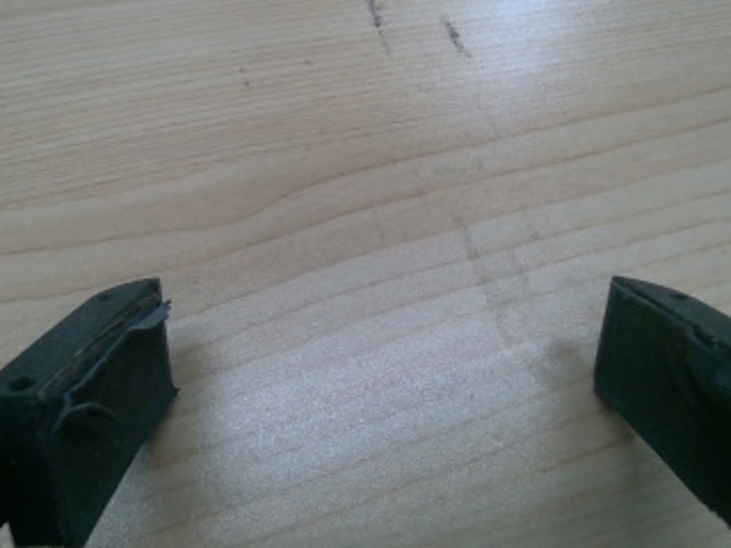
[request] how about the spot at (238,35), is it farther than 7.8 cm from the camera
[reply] Yes
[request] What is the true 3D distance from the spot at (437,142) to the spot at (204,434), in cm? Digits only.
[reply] 9.1
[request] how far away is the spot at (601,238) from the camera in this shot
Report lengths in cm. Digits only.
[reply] 12.1
